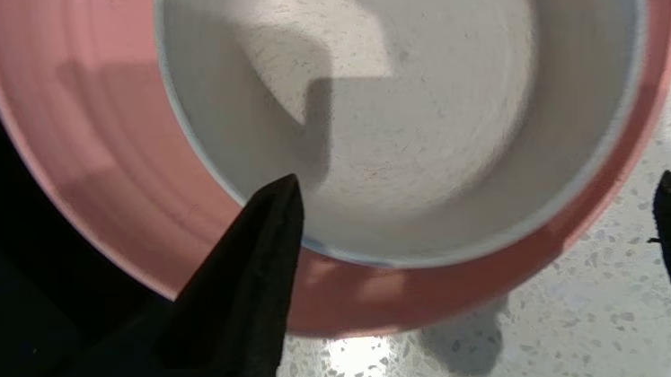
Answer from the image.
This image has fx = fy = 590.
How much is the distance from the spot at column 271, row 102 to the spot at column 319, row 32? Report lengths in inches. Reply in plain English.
The segment joining the spot at column 271, row 102 and the spot at column 319, row 32 has a length of 1.1in.
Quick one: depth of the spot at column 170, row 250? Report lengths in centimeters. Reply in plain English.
The camera is separated from the spot at column 170, row 250 by 19.3cm.
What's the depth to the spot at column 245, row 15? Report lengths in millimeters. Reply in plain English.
From the viewpoint of this photo, the spot at column 245, row 15 is 206mm away.
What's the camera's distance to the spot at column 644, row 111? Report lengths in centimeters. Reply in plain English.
From where the picture was taken, the spot at column 644, row 111 is about 15.9cm away.
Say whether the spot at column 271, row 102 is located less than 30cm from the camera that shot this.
Yes.
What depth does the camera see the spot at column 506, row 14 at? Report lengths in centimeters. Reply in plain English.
The spot at column 506, row 14 sits 19.8cm from the camera.
